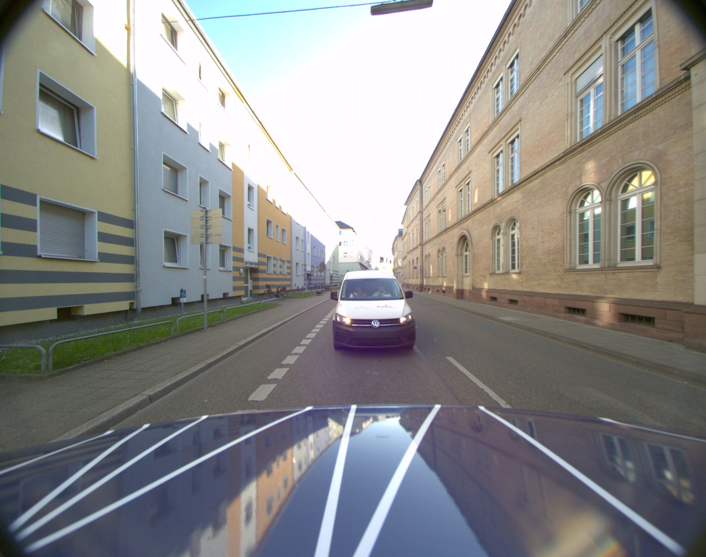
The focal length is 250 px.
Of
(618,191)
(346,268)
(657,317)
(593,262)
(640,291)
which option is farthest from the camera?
(346,268)

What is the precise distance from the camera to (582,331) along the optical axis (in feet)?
24.9

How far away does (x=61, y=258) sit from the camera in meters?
6.13

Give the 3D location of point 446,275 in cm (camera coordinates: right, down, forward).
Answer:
(821, -54, 2200)

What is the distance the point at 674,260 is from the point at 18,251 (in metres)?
14.3

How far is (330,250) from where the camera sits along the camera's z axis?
43.3 meters

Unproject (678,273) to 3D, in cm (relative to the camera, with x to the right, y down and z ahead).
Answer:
(732, -18, 560)

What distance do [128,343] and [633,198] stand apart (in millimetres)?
12998

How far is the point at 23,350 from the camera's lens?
5.21m

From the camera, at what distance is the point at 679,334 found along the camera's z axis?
551 centimetres

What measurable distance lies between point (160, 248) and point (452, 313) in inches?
493

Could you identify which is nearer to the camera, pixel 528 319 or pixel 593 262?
pixel 593 262

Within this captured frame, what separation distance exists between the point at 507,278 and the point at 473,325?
4748mm

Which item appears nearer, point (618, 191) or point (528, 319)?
point (618, 191)

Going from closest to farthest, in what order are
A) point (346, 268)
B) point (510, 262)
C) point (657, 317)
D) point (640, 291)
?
point (657, 317), point (640, 291), point (510, 262), point (346, 268)

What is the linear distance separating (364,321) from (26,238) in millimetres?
7346

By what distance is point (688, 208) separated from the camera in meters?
5.42

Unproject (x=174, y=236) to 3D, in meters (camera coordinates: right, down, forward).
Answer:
(-6.97, -1.73, 9.60)

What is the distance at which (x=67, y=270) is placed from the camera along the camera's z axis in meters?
6.03

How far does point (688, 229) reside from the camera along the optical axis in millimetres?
5426

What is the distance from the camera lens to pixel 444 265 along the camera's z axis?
23.2 meters

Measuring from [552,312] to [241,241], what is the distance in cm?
1538

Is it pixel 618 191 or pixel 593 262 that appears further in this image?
pixel 593 262
